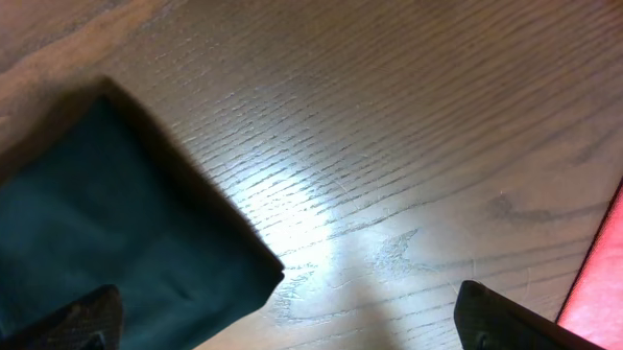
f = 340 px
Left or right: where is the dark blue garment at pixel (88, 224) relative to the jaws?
Left.
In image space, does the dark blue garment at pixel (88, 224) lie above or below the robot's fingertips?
Above.
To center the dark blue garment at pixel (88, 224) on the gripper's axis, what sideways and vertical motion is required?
Left by 0.126 m / down by 0.039 m.
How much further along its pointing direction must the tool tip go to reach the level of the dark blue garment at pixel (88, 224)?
0.112 m.
